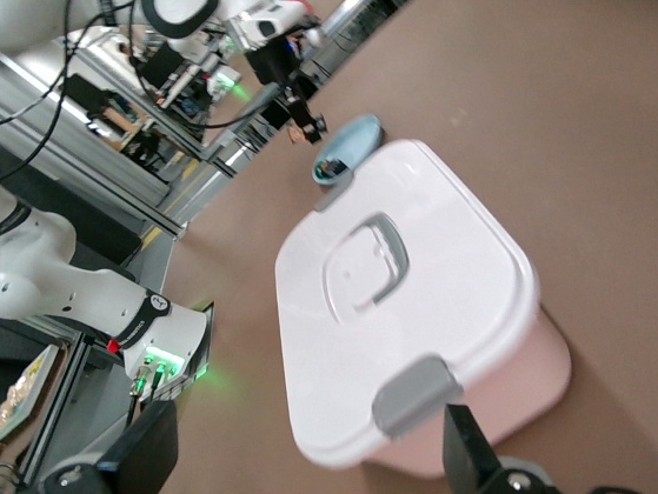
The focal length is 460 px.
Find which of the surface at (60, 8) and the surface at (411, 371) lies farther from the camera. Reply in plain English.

The surface at (60, 8) lies farther out.

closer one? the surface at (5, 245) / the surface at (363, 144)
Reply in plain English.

The surface at (5, 245) is nearer the lens.

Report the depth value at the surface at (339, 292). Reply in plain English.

Around 0.455 metres.

